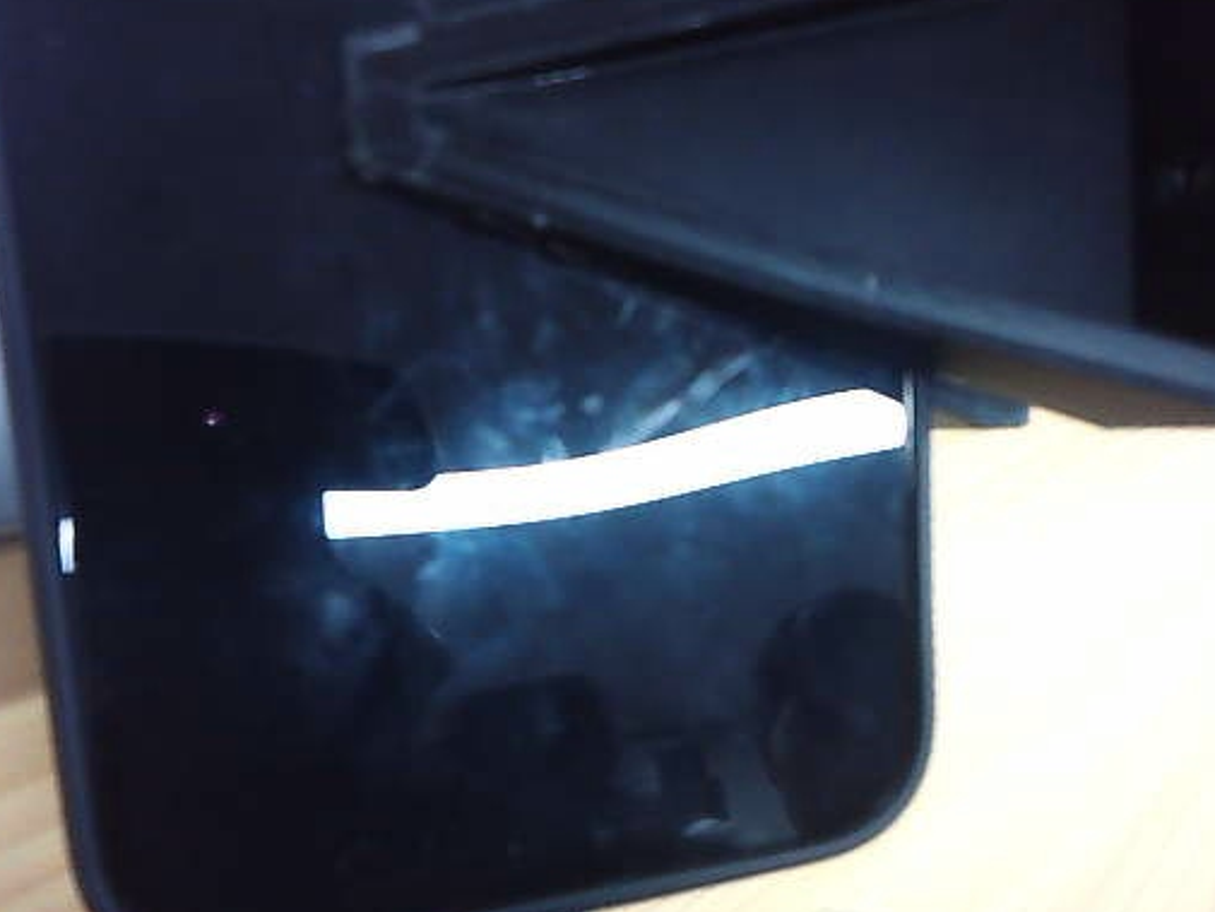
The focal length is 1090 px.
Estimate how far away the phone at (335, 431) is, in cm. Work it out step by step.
Real span ≈ 7.1 cm
Endpoints: (23, 473), (869, 361)
Span in pixels = √((869 − 23)² + (473 − 361)²) = 853 px
Distance = focal length × real span ÷ span in pixels = 1090 × 7.1 ÷ 853 = 9.1 cm
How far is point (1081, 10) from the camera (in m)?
0.103
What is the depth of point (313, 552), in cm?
8.9
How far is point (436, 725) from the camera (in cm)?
9.4
